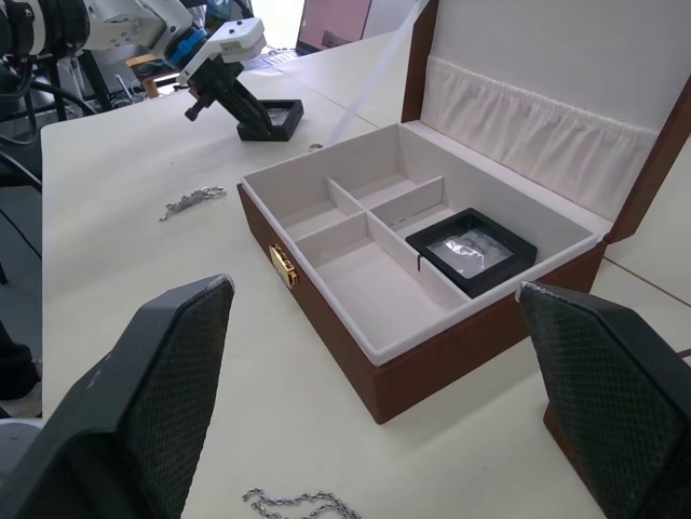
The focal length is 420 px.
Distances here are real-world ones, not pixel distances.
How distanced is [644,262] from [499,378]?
0.519ft

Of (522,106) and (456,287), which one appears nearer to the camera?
(456,287)

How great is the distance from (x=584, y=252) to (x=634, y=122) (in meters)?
0.082

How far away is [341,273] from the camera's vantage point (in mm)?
322

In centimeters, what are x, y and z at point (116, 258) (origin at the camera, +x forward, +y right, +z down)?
(38.0, -20.8, 0.3)

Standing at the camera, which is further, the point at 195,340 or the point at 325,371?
the point at 325,371

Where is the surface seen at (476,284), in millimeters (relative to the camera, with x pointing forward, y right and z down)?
(274, 85, 19)

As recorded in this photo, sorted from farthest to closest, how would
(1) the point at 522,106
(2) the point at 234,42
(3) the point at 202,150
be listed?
(3) the point at 202,150
(2) the point at 234,42
(1) the point at 522,106

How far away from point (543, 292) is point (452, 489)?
16.1cm

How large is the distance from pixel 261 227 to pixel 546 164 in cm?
21.6

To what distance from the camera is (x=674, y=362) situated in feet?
0.210

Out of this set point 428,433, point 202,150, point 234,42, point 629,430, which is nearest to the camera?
point 629,430

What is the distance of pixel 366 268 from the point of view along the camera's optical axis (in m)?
0.322

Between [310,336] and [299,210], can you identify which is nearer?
[310,336]

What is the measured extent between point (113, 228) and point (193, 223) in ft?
0.271

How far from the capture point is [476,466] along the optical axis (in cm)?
21.5

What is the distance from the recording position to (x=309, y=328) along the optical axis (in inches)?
11.52

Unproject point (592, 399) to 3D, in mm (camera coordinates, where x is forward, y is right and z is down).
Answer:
(75, 44, 26)

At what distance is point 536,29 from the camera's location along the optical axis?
0.286 metres

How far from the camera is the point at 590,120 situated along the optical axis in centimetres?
26.9

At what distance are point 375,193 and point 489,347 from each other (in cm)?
20.1

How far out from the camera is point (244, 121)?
0.515m

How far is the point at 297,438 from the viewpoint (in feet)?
0.771
